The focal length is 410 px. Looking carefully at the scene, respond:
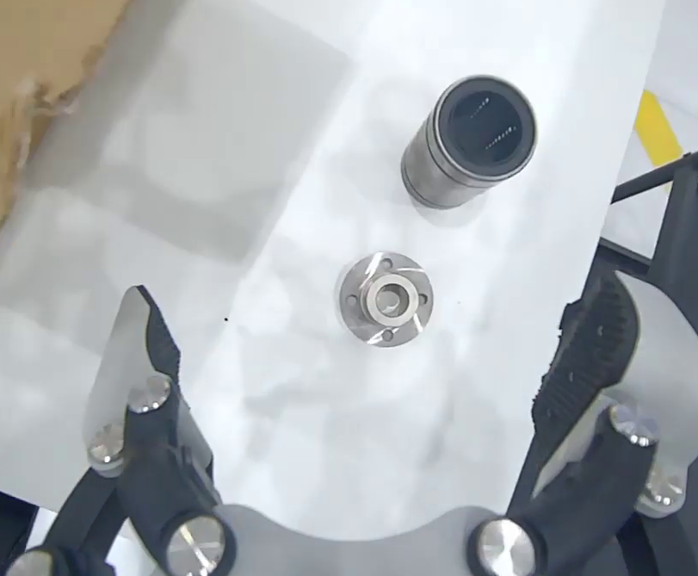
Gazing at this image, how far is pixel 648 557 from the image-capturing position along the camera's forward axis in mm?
70

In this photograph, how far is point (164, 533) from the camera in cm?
6.7

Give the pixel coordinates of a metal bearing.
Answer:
(467,142)

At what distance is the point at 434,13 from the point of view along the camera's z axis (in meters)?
0.253

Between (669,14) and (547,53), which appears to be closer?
(547,53)

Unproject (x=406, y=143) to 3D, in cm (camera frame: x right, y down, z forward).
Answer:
(3.6, -9.1, 25.2)

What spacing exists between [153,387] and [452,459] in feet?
0.700

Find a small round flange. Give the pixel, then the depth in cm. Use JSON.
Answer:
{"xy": [384, 299], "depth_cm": 24.6}

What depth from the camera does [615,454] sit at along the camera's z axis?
0.229 feet

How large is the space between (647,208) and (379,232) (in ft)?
3.487

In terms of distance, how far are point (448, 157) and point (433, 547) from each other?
161 mm

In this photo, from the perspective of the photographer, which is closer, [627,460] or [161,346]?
[627,460]

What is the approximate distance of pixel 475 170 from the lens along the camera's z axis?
183 millimetres

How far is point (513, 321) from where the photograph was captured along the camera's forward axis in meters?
0.256

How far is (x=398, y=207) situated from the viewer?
0.251 metres

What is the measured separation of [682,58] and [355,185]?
4.383ft

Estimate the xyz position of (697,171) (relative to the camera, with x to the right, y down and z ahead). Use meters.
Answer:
(0.454, -0.150, 0.479)

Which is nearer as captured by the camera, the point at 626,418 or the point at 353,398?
the point at 626,418

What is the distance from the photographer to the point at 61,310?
24.0 cm
